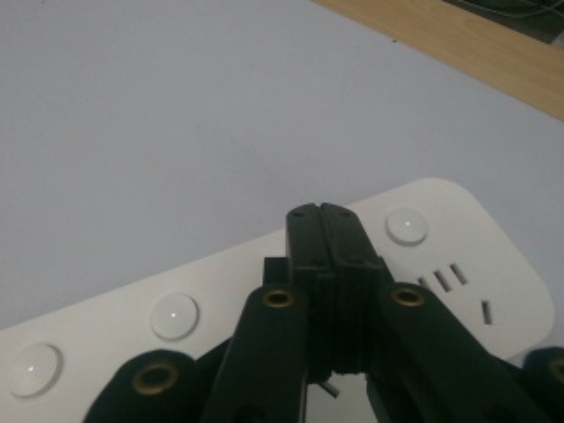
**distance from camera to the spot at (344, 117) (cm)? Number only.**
21.1

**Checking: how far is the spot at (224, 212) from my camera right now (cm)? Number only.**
17.9

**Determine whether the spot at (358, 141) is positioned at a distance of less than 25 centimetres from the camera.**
Yes

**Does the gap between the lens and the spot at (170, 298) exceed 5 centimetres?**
Yes

